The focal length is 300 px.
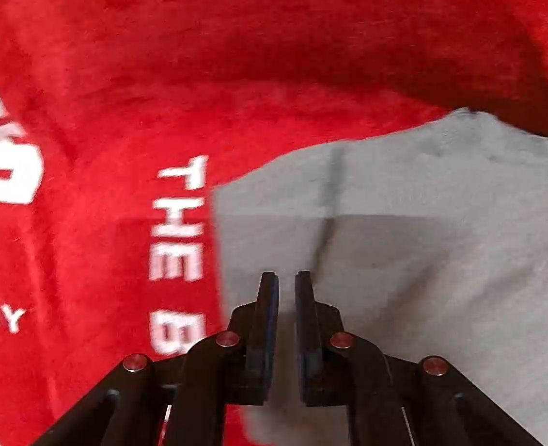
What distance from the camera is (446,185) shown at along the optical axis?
183 millimetres

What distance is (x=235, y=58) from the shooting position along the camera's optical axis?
16.0cm

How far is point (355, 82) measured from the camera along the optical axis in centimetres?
17.3

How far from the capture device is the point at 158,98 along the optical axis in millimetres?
196

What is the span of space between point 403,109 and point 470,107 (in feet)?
0.179

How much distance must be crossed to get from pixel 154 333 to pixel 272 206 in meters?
0.118

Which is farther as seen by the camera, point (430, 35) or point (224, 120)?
point (224, 120)

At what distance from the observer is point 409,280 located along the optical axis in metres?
0.161

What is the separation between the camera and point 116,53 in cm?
15.0

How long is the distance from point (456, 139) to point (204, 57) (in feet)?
0.603

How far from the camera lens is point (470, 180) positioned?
0.185m

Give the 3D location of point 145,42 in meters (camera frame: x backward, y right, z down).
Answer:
(-0.144, -0.079, -0.106)

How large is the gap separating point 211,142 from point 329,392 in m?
0.191

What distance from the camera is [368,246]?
17.3 centimetres

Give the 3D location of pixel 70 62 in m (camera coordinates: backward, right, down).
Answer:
(-0.151, -0.144, -0.108)

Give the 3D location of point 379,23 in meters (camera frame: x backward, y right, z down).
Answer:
(-0.124, 0.055, -0.103)

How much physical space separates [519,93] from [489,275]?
0.130 meters

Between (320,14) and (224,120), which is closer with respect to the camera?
(320,14)

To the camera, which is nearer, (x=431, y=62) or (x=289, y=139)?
(x=431, y=62)

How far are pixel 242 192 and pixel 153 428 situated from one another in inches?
5.99

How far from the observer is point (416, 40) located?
5.09 inches
